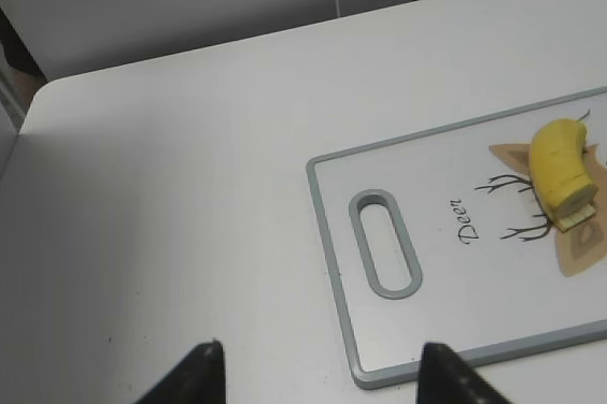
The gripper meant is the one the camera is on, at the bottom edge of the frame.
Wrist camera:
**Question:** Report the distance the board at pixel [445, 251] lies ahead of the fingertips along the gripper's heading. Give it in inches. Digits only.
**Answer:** 10

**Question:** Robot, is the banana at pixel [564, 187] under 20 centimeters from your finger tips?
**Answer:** no

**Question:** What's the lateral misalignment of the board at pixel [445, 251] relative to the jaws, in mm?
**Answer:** right: 96

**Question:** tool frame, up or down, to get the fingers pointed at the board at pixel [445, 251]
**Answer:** down

